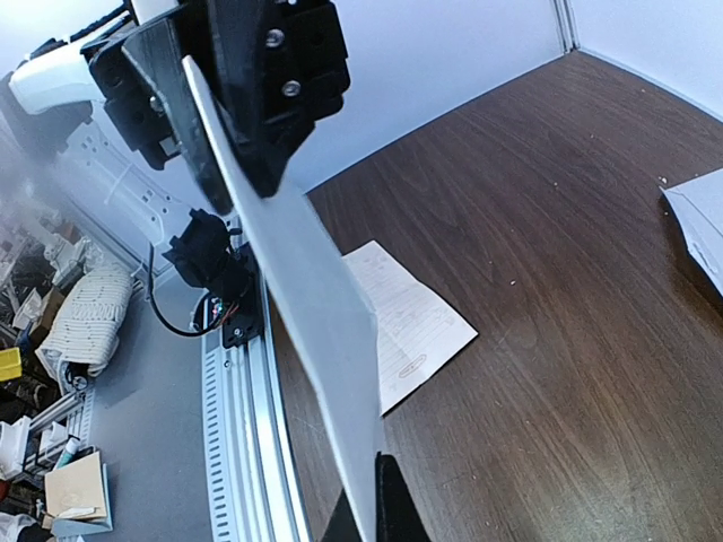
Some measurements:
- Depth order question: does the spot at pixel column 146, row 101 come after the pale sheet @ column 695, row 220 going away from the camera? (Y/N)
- N.
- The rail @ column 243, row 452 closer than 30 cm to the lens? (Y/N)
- N.
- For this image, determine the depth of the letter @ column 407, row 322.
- 39.7 cm.
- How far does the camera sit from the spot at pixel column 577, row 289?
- I'd estimate 34.1 cm.
